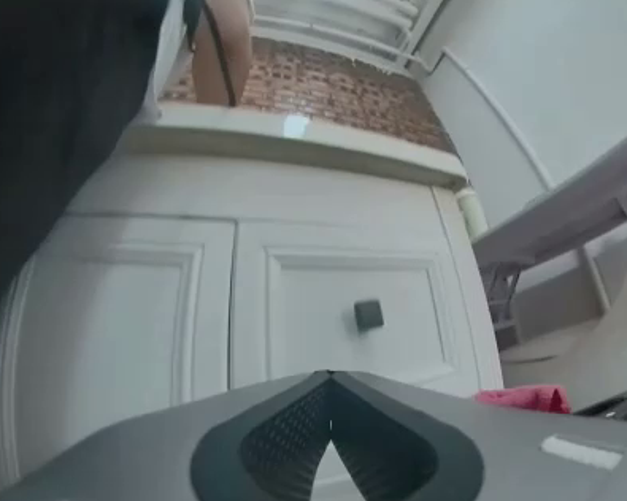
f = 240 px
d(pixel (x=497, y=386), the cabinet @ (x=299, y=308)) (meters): 0.29
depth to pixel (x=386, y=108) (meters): 1.37
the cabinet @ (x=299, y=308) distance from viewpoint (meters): 0.24
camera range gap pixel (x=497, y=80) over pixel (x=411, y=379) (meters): 0.82
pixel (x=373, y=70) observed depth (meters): 1.59
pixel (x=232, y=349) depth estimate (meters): 0.20
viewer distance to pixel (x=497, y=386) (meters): 0.24
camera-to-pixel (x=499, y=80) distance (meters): 1.03
